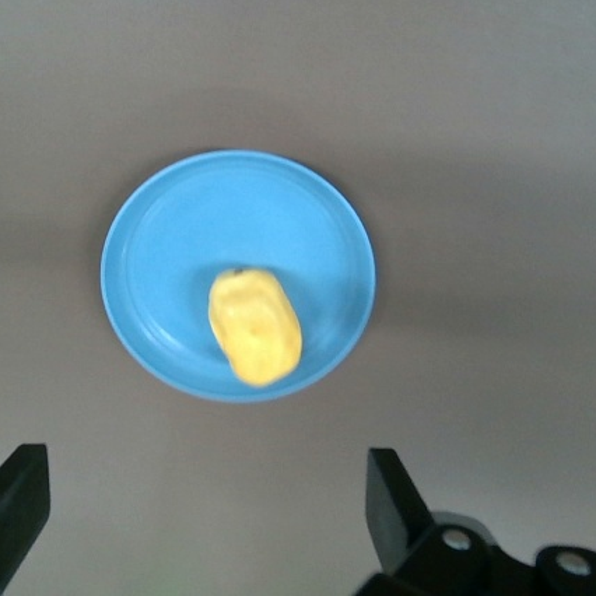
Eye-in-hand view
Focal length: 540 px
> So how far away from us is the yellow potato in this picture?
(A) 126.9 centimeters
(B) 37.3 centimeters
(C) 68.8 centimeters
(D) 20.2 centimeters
B
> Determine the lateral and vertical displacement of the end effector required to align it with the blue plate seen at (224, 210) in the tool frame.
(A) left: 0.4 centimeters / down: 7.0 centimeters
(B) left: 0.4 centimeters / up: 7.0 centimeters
B
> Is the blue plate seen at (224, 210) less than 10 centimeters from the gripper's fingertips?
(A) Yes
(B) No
B
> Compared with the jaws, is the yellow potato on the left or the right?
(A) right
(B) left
A
